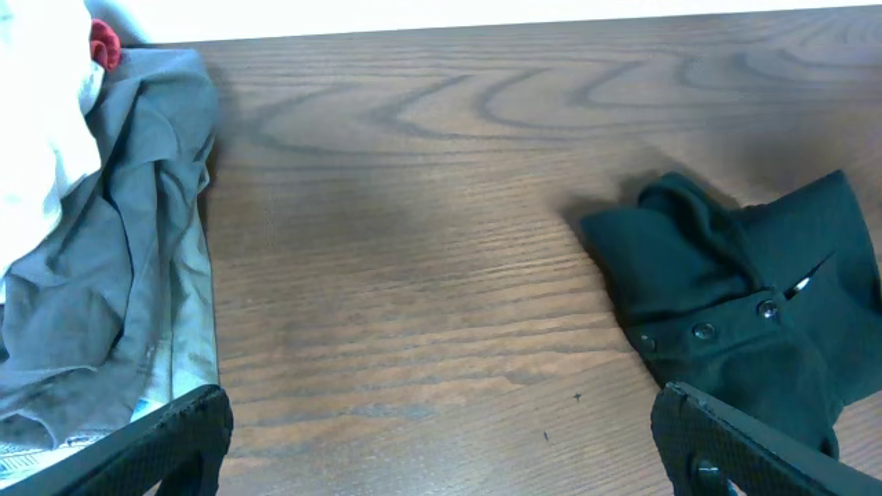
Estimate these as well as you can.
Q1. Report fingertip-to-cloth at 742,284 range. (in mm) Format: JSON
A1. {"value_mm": 318}

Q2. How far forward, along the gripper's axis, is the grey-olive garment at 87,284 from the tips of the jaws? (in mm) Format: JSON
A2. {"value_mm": 122}

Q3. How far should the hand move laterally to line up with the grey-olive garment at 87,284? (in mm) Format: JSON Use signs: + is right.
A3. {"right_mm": -180}

